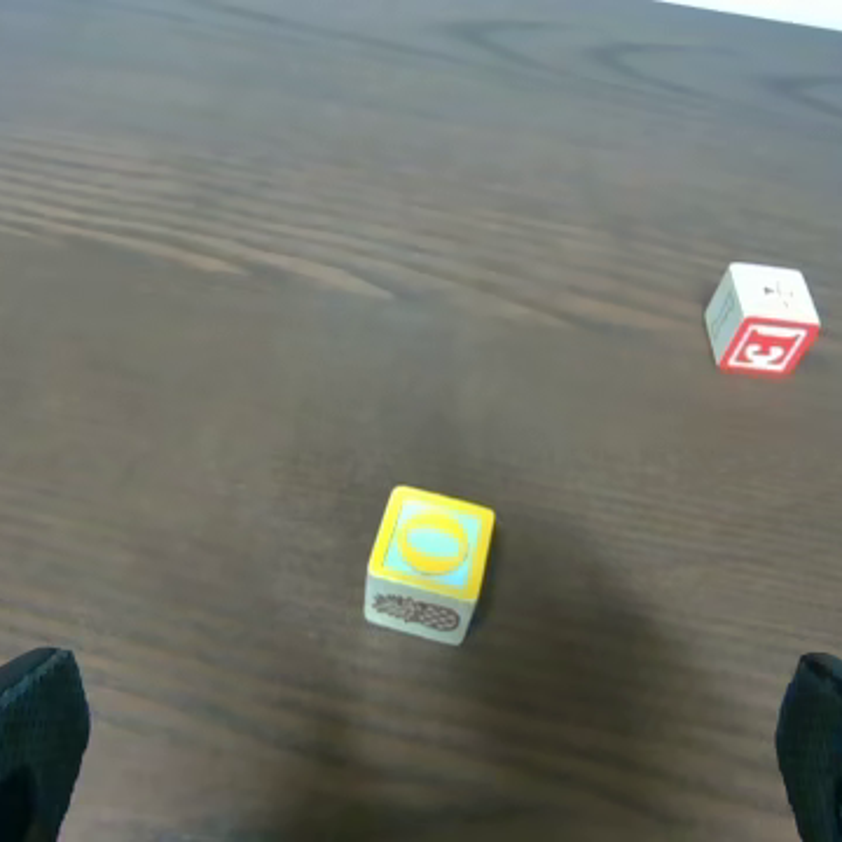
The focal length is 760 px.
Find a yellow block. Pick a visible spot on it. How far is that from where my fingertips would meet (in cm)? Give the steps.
Where the fingertips would meet: pixel (419, 689), depth: about 9.5 cm
Yellow block: pixel (429, 553), depth: about 20.4 cm
Forward = object depth - fingertip depth = 20.4 - 9.5 = 10.9 cm
Right of the fingertips: about 0.1 cm
Down from the fingertips: about 0.2 cm
Straight-line distance = sqrt(forward^2 + right^2 + down^2) = sqrt(10.9^2 + 0.1^2 + 0.2^2) = 10.9 cm
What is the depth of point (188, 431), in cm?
25.9
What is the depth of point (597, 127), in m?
0.412
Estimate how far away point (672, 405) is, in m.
0.289
